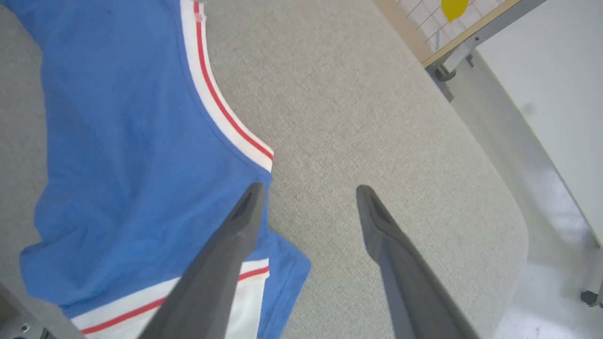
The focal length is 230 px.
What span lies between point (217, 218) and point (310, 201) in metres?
0.090

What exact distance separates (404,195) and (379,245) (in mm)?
209

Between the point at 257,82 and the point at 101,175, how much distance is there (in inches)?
6.00

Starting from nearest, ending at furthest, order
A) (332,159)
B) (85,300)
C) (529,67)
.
(85,300), (332,159), (529,67)

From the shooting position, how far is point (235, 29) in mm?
234

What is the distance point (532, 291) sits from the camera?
862 mm

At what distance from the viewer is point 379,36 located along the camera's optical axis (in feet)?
0.995

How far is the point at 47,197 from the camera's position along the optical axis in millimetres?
157

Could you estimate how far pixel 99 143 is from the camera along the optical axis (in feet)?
0.540

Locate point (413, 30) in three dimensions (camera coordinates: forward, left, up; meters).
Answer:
(0.743, -0.364, 0.445)

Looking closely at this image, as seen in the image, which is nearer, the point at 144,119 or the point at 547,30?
the point at 144,119

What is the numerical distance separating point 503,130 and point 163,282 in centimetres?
118.4

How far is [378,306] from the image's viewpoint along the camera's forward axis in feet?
0.775

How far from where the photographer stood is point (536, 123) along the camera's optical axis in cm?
80.0

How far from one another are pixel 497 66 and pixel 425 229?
84.9 cm

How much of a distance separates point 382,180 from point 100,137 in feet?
0.848

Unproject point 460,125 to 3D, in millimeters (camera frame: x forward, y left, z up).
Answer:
(336, -232, 62)

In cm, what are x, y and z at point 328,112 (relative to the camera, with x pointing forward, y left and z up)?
(25.3, -2.9, 6.0)

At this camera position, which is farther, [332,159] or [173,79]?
[332,159]

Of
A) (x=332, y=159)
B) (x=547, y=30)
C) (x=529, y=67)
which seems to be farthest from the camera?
(x=529, y=67)

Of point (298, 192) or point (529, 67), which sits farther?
point (529, 67)

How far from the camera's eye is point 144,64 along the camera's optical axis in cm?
18.1

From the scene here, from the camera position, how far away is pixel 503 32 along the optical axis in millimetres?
703
